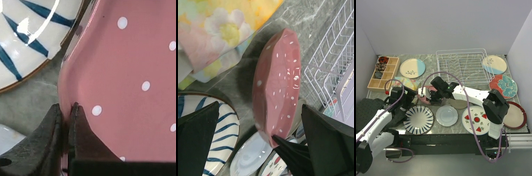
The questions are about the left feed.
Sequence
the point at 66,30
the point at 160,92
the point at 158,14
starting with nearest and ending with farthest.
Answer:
the point at 158,14, the point at 160,92, the point at 66,30

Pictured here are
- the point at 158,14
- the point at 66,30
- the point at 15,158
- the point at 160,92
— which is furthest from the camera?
the point at 66,30

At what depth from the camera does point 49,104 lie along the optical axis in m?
0.224

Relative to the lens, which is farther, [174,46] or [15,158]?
[174,46]

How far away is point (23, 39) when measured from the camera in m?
0.202

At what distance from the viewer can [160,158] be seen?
0.642ft

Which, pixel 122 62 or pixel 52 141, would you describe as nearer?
pixel 52 141

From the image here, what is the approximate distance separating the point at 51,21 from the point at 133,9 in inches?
3.02

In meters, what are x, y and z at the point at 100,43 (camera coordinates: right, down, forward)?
(0.006, -0.023, 0.143)

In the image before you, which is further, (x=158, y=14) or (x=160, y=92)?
(x=160, y=92)

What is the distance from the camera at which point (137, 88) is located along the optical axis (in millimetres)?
166

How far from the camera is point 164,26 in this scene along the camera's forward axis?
0.158 m

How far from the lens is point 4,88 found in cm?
20.1

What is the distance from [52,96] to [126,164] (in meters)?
0.192

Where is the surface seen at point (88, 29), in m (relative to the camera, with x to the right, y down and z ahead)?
(0.000, -0.028, 0.133)

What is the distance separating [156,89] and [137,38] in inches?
1.49

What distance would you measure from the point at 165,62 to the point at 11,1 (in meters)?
0.117

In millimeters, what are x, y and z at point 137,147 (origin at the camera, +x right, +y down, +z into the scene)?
(32, 39, 184)

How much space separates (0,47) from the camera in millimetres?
202

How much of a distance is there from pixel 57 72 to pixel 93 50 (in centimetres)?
8.2

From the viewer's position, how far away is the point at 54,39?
19.9cm

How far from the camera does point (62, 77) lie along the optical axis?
0.132 meters

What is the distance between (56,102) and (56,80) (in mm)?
18
